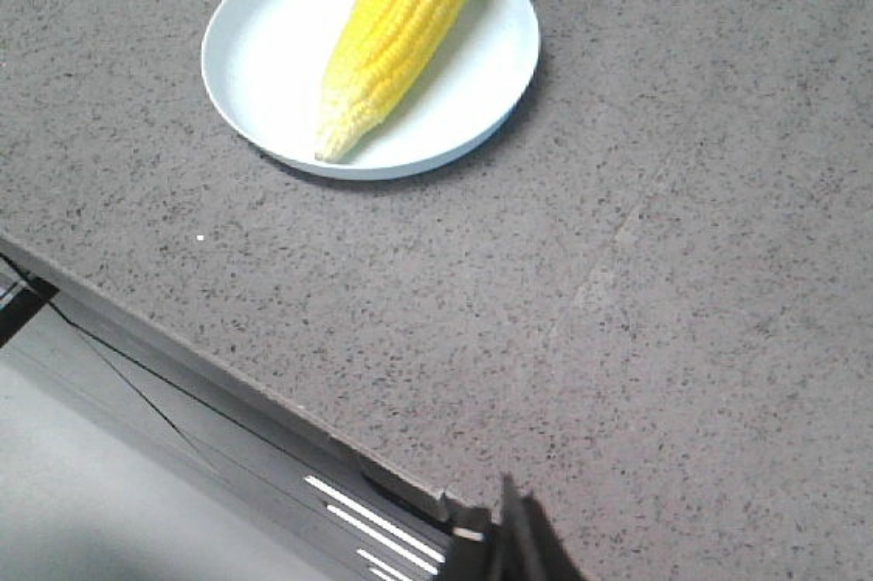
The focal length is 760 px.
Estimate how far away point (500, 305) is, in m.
0.365
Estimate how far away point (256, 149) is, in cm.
41.2
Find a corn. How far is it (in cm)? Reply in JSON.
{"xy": [391, 37], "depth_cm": 39.1}
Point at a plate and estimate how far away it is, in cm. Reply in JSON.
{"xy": [267, 47], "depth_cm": 44.0}
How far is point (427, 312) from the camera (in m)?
0.364
